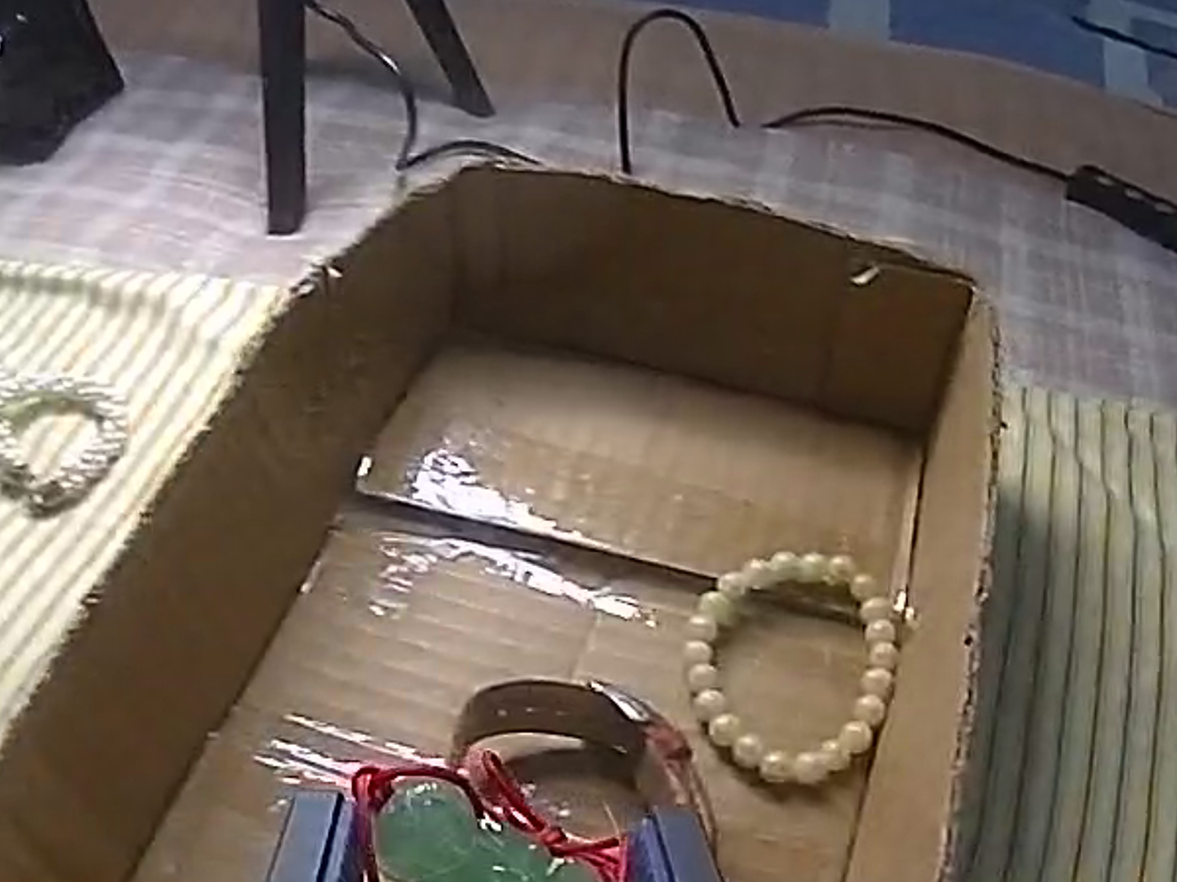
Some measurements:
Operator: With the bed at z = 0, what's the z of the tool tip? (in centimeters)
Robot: roughly 13.6cm
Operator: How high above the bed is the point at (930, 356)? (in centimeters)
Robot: roughly 3.5cm
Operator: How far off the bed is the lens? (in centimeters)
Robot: roughly 25.6cm
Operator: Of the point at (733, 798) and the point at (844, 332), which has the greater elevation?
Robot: the point at (844, 332)
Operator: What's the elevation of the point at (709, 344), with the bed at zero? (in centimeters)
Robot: roughly 1.9cm
